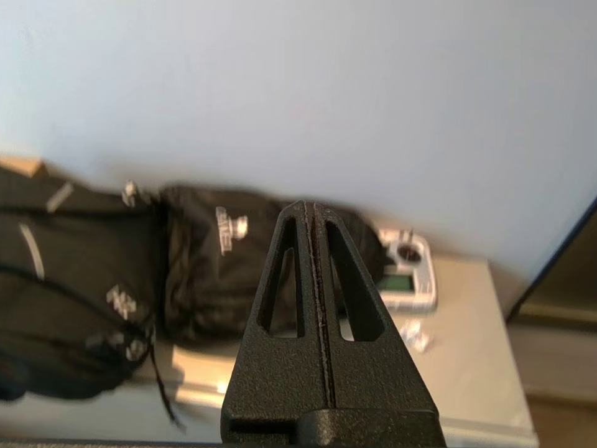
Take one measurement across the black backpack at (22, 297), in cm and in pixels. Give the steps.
Real size ≈ 30.8 cm
Opposite edges: (22, 175), (22, 395)
Size in the image = 395 - 175 = 220 px
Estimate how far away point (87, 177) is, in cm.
79.5
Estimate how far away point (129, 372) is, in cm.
54.2
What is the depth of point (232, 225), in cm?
67.9
